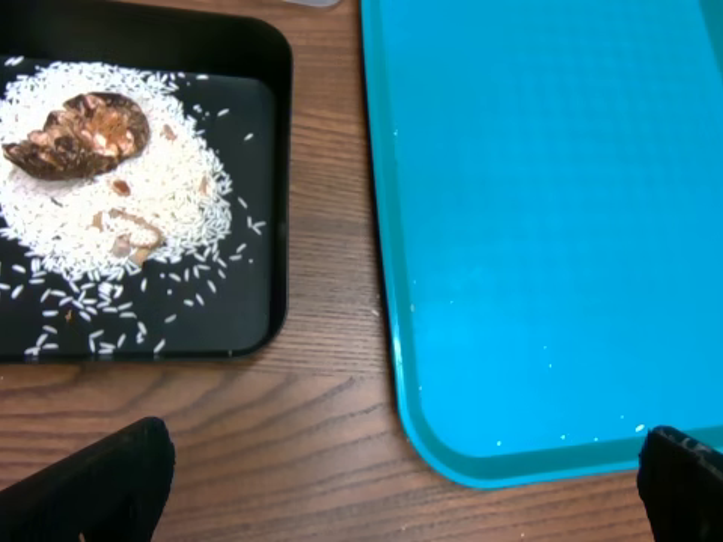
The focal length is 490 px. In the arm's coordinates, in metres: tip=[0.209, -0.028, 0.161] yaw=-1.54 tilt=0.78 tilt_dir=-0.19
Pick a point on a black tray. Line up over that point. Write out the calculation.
Black tray: pixel (70, 30)
Spot straight below the gripper: (333, 429)
Gap right in the image ≈ -0.154 m
Gap up in the image ≈ 0.201 m
Image right, in the arm's axes = (cos(yaw), sin(yaw)) = (cos(-1.54), sin(-1.54)) = (0.031, -1.000)
Image up, in the arm's axes = (-sin(yaw), cos(yaw)) = (1.000, 0.031)
Move = gap right × image right + gap up × image up = -0.154 × (0.031, -1.000) + 0.201 × (1.000, 0.031) = (0.196, 0.160) m
Goal = tip + move = (0.209, -0.028) + (0.196, 0.160) = (0.405, 0.132) m
Distance to move = √(0.196² + 0.160²) = 0.253 m
Lined up already (within 0.02 m)? 0.253 ≥ 0.02, so no
